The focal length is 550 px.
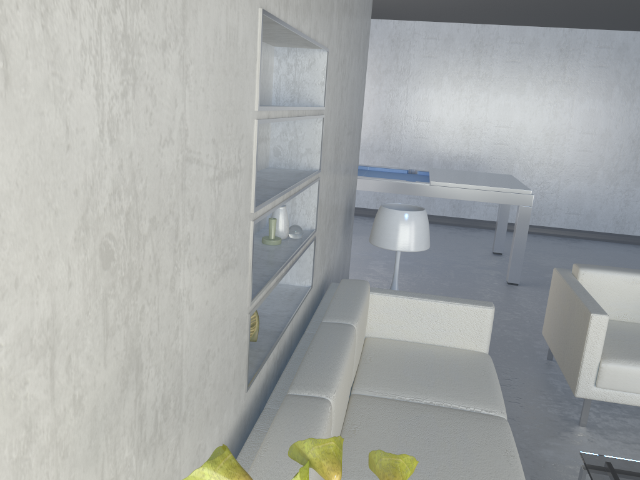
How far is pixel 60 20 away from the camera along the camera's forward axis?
0.60m

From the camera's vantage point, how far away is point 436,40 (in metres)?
6.82

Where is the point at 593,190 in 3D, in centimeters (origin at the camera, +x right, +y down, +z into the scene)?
(340, -62, 688)

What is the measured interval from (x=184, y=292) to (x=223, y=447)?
0.37m

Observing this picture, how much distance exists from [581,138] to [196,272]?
6784 mm

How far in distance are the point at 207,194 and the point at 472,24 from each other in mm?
6495

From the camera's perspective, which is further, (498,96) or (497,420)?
(498,96)

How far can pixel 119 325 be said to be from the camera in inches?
31.3

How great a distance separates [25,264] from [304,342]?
1.56 m

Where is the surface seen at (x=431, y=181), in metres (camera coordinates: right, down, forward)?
(0.98, -0.51, 4.87)

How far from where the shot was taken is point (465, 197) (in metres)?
4.84

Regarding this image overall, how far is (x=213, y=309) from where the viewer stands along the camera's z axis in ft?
3.89

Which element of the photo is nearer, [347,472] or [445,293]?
[347,472]

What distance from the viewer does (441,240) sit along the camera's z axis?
644 centimetres

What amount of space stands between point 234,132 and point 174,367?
503 mm

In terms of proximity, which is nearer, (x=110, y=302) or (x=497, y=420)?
(x=110, y=302)

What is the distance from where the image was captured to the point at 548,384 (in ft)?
10.3

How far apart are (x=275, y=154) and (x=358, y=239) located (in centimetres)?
396

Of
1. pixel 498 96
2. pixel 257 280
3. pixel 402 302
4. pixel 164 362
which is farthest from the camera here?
pixel 498 96

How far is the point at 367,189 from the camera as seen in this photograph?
498 cm

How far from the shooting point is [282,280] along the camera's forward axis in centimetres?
242

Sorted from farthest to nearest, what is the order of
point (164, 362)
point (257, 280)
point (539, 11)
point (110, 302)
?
point (539, 11) → point (257, 280) → point (164, 362) → point (110, 302)

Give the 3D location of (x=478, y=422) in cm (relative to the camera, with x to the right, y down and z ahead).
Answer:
(58, 67, 202)
